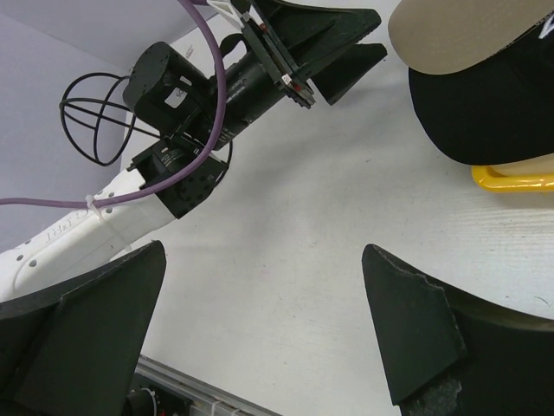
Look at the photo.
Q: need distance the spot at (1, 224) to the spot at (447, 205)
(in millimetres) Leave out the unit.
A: 862
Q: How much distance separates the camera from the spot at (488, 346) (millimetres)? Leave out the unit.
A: 62
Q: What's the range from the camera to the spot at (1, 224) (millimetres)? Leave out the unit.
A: 726
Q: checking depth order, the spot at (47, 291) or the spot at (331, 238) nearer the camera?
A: spot at (47, 291)
